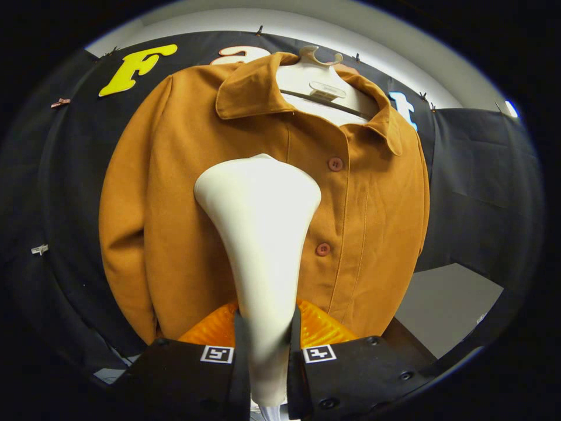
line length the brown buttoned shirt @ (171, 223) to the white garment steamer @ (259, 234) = 85 mm.
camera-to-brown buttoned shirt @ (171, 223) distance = 141 mm.
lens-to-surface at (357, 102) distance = 203 mm.
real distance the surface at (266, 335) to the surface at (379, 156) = 226 mm.
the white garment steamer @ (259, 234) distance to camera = 111 mm.
